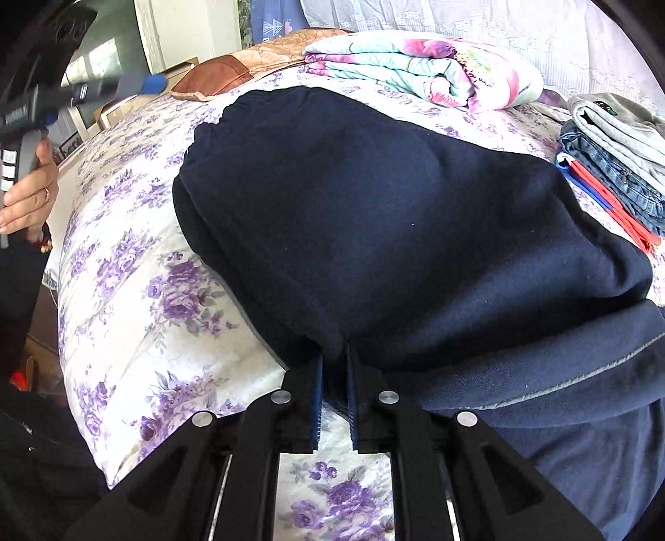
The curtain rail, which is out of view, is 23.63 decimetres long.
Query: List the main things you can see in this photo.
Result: A dark garment, a stack of folded clothes, a folded colourful blanket, a brown pillow or cushion, a floral bed sheet, black gripper jaws, and a hand holding a gripper-like device are in view.
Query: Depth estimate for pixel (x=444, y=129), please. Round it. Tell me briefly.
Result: Close to 9 in.
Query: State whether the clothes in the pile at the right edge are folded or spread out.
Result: The clothes in the pile at the right edge are folded and stacked.
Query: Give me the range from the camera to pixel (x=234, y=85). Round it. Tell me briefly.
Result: About 16 in from the camera.
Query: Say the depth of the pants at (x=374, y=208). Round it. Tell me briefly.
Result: About 6 in from the camera.
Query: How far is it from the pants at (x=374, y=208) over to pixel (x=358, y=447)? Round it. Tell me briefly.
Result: About 5 in.
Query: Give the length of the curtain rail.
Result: The curtain rail is 23.63 decimetres long.
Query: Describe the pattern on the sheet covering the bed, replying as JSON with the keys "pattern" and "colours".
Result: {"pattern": "floral", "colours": ["purple", "white"]}
